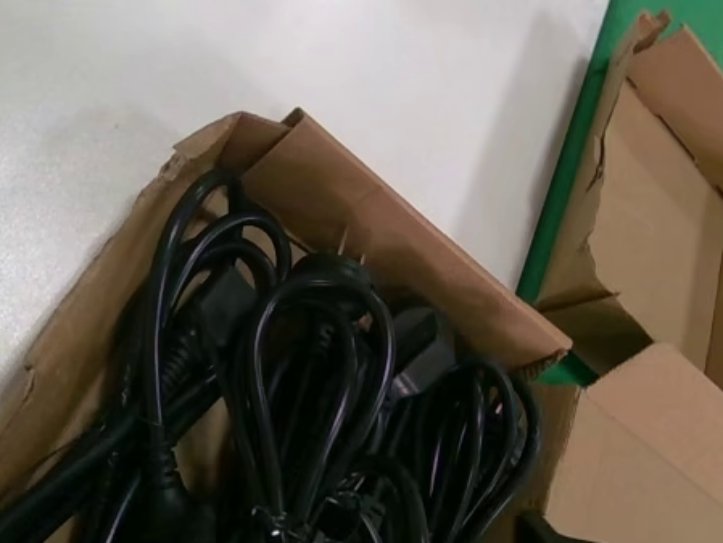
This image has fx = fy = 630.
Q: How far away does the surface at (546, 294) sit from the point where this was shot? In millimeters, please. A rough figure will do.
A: 358
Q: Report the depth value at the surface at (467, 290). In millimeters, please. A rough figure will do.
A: 288
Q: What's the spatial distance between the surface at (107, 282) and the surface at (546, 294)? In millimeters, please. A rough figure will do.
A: 242
